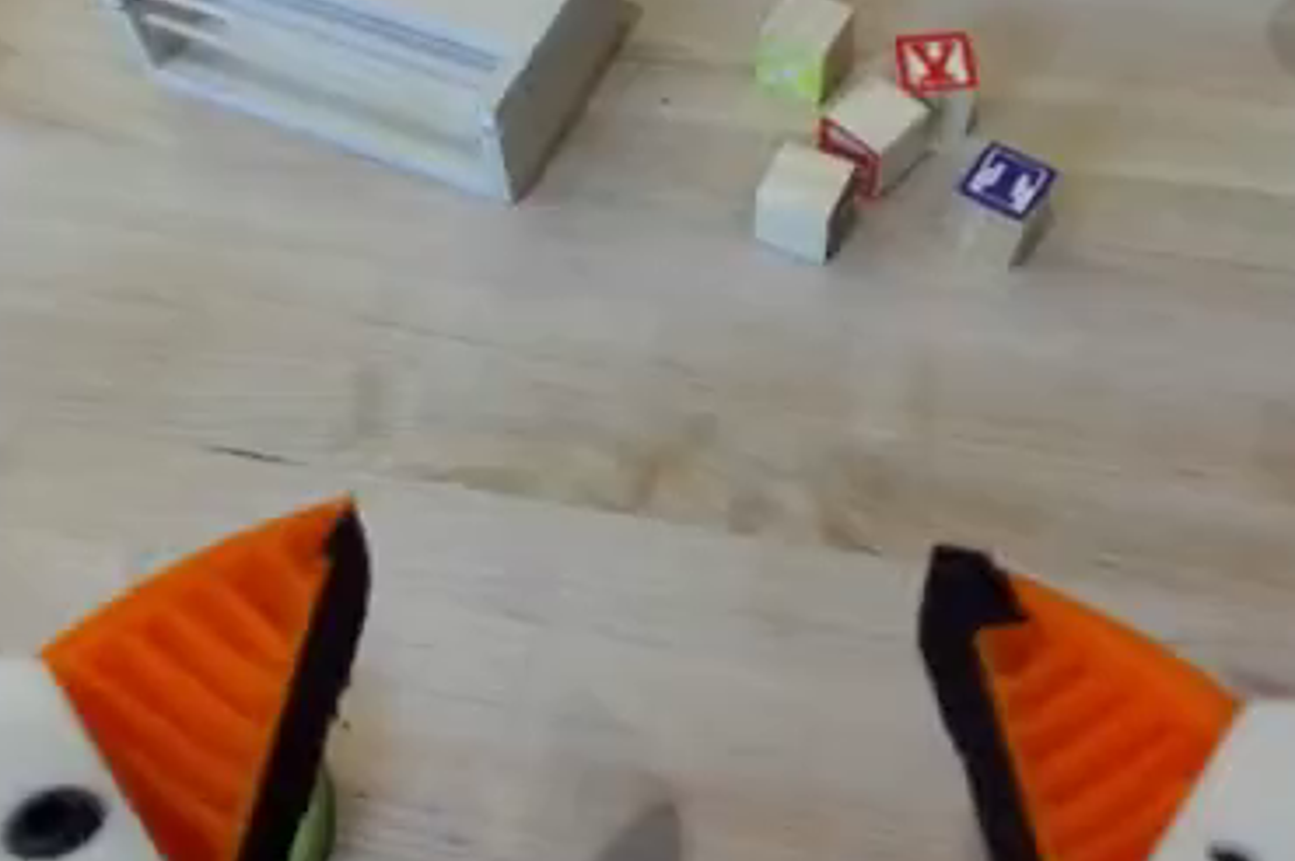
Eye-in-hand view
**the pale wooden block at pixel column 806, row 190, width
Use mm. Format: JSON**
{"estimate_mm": 37}

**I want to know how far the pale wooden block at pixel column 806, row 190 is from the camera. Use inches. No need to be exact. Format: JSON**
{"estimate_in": 19}

